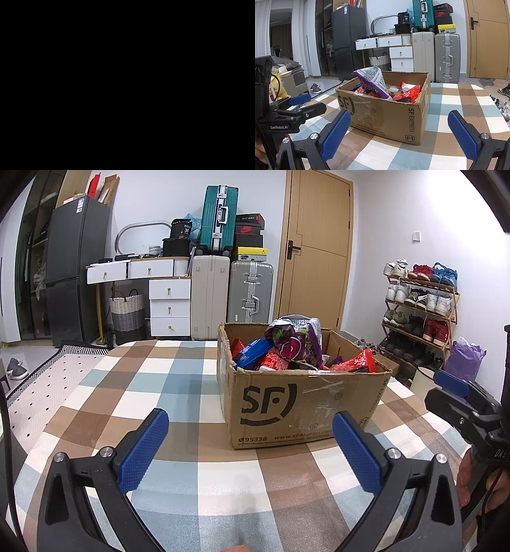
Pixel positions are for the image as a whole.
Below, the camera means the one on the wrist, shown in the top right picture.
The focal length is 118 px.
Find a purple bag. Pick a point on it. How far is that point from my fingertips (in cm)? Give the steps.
Where the fingertips would meet: pixel (400, 111), depth: about 12.9 cm
Purple bag: pixel (374, 80), depth: about 24.4 cm
Forward = object depth - fingertip depth = 24.4 - 12.9 = 11.5 cm
Right of the fingertips: about -5.3 cm
Down from the fingertips: about -3.3 cm
Total distance = sqrt(forward^2 + right^2 + down^2) = sqrt(11.5^2 + (-5.3)^2 + (-3.3)^2) = 13.1 cm
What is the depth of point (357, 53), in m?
2.07
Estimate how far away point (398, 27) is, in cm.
175.5
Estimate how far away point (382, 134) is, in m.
0.23
